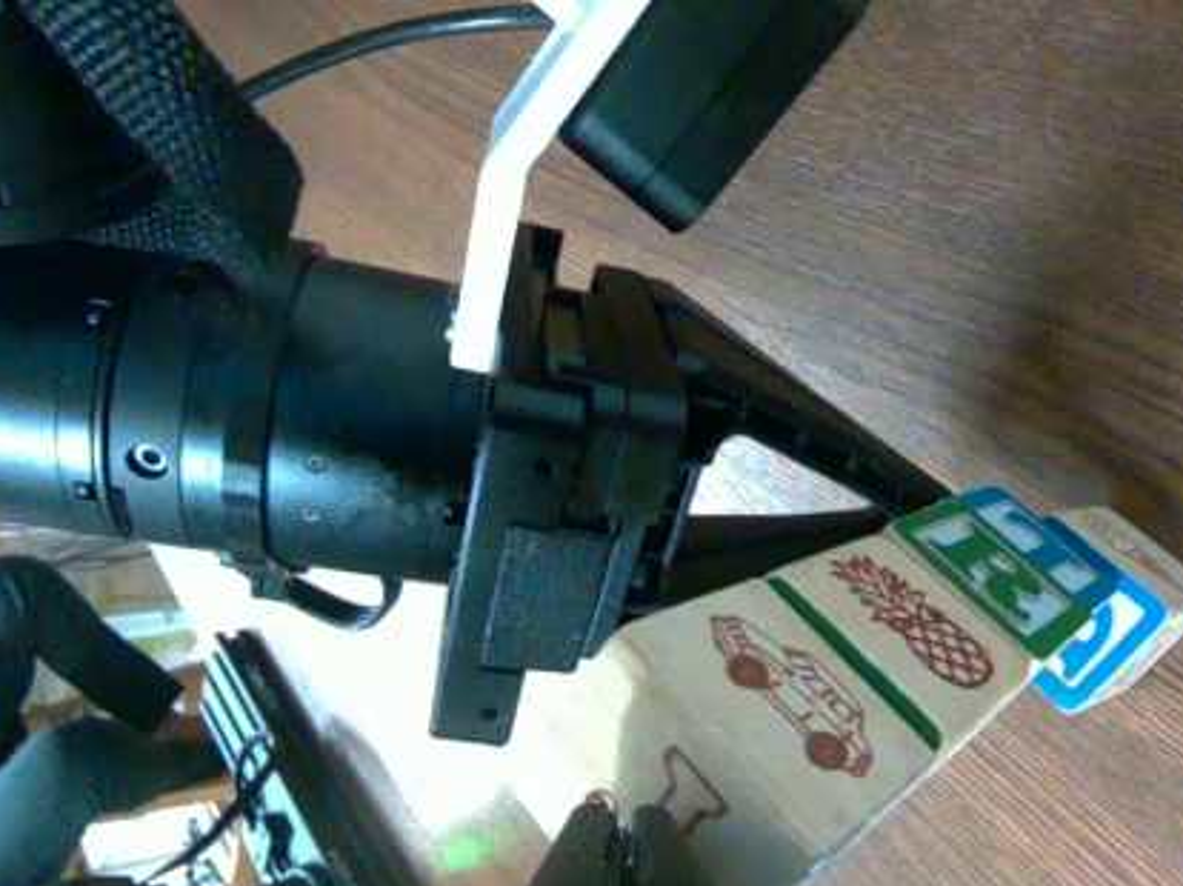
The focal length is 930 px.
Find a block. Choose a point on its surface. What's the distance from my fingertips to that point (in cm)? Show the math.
Where the fingertips would meet: at (621, 853), depth ≈ 9.5 cm
Block: at (952, 661), depth ≈ 12.6 cm
Forward = object depth - fingertip depth = 12.6 - 9.5 = 3.1 cm
Right of the fingertips ≈ 4.5 cm
Down from the fingertips ≈ -1.4 cm
Straight-line distance = √(forward² + right² + down²) = √(3.1² + 4.5² + (-1.4)²) = 5.6 cm
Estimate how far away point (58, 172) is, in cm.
12.3
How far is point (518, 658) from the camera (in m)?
0.143
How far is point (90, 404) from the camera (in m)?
0.143
